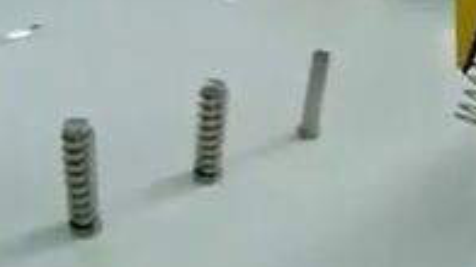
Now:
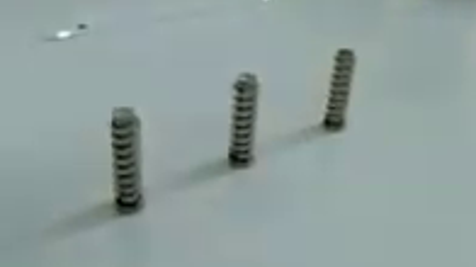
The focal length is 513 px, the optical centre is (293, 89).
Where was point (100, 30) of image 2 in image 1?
[59, 31]
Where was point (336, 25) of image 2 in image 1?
[302, 28]
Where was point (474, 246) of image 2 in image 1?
[460, 263]
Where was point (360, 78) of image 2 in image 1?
[332, 85]
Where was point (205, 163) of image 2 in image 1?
[168, 178]
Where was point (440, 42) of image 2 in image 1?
[411, 46]
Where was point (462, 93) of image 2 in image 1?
[437, 99]
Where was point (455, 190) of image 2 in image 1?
[436, 203]
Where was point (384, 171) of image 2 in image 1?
[361, 183]
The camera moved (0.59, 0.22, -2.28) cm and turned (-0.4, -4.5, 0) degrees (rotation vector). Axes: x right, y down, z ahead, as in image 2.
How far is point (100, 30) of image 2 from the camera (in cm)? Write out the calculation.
In image 1: (59, 31)
Lens distortion: too large to triangulate
Estimated depth: about 50.4 cm
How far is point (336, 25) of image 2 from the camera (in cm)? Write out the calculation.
In image 1: (302, 28)
Lens distortion: small
Without the rotation = (302, 28) rotated by (0.4, 4.5, 0) degrees = (342, 24)
Disparity in x = 342 - 336 = 6 px, too small to triangulate
Estimated depth: about 59.0 cm
